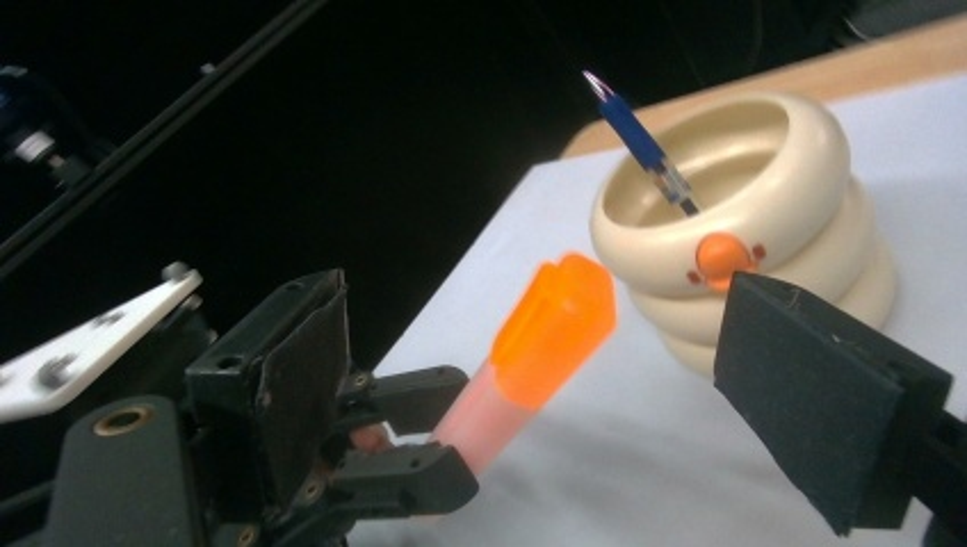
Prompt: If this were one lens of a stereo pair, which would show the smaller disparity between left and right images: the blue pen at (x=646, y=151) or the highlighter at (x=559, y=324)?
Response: The blue pen

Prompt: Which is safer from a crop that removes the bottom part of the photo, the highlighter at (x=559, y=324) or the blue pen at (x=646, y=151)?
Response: The blue pen

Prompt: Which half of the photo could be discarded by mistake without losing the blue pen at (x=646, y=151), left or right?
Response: Left

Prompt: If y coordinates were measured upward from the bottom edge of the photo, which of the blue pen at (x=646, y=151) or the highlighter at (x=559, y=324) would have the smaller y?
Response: The highlighter

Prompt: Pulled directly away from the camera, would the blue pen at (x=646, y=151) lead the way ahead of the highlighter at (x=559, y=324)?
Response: Yes

